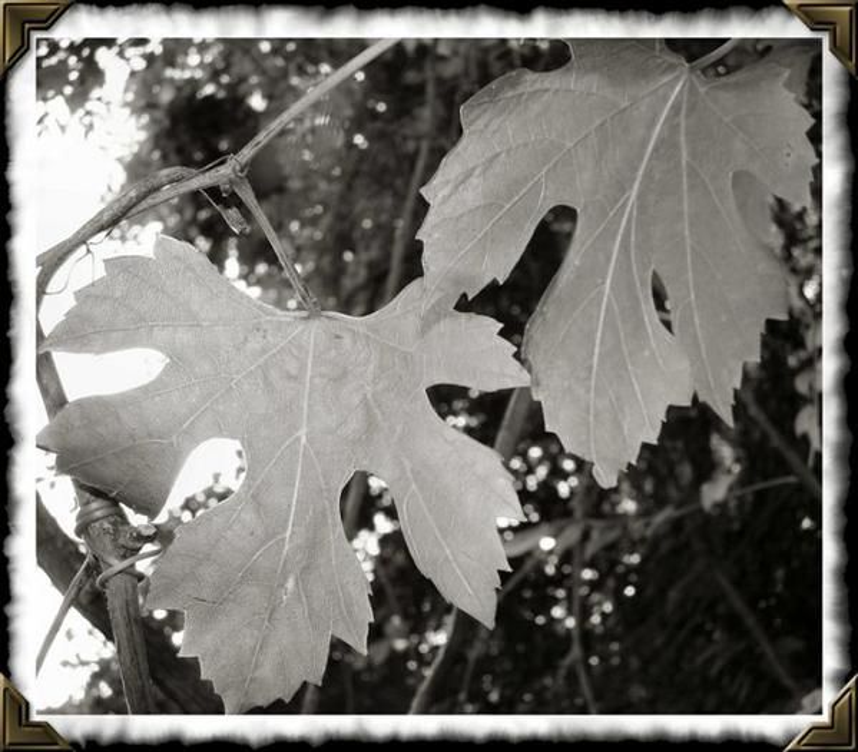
<question>The large grape leaf at pixel (292, 457) width?
(A) 33 cm (B) 16 cm (C) 146 cm (D) 69 cm</question>
<answer>(B)</answer>
